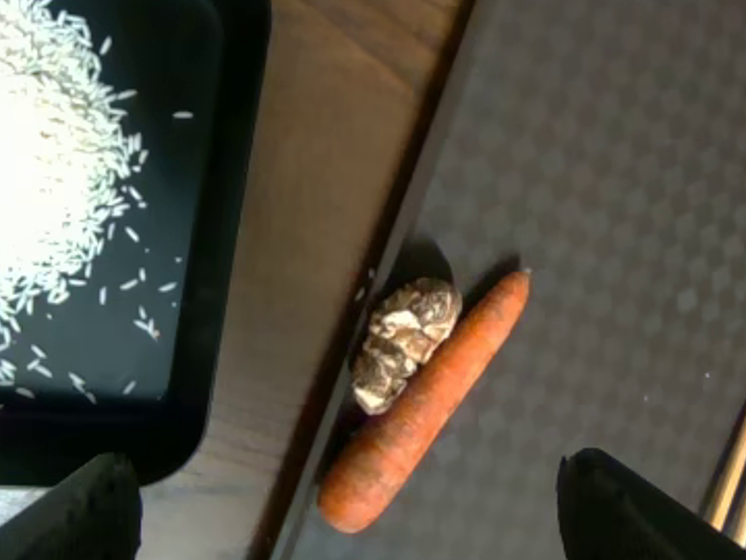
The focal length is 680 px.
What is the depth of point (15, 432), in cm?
24.4
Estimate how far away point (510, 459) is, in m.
0.32
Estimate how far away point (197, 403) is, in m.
0.25
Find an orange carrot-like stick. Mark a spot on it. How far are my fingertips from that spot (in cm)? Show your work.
Where the fingertips would meet: pixel (344, 486), depth ≈ 9.5 cm
Orange carrot-like stick: pixel (380, 457), depth ≈ 26.9 cm
Forward = object depth - fingertip depth = 26.9 - 9.5 = 17.4 cm
Right of the fingertips ≈ 1.3 cm
Down from the fingertips ≈ 5.0 cm
Distance = sqrt(forward^2 + right^2 + down^2) = sqrt(17.4^2 + 1.3^2 + 5.0^2) = 18.2 cm
